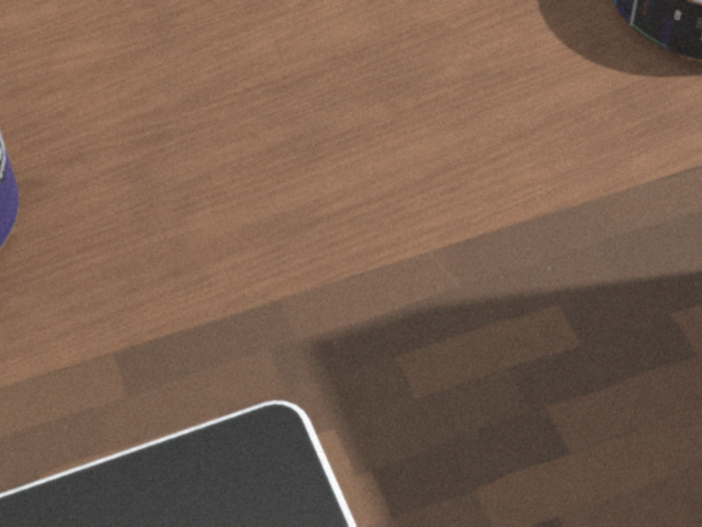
Query: Work out how far the surface at (15, 143) is from the camera's viewpoint. No need to be exact.
Result: 49 centimeters
Query: What distance is the surface at (519, 227) from the camera at? No need to be exact.
Result: 46 centimeters
Query: Determine the distance from the surface at (3, 178) to the surface at (15, 143). No need to be exact.
Result: 5 centimeters
Query: How far apart, point to point, are the surface at (519, 227) and the surface at (340, 342)? No need to be exact.
Result: 8 centimeters
Query: how far apart the surface at (246, 453) and the surface at (80, 289)
No need to be exact.
Result: 9 centimeters
Query: What is the depth value of the surface at (340, 342)? No need to be exact.
Result: 43 centimeters
